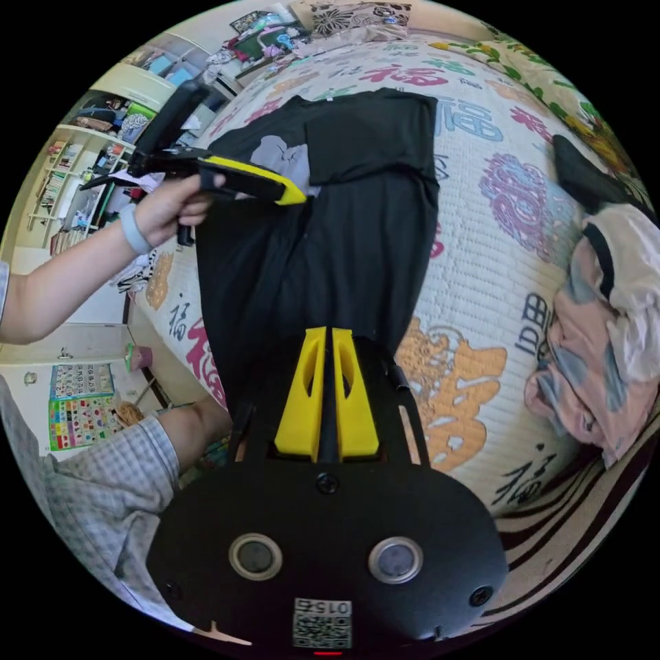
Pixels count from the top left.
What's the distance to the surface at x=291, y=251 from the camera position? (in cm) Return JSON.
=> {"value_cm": 21.6}
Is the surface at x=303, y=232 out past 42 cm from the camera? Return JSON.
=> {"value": false}
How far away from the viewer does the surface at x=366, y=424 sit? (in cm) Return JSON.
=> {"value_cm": 6.5}
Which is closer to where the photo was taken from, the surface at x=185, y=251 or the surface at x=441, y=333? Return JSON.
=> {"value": "surface at x=441, y=333"}
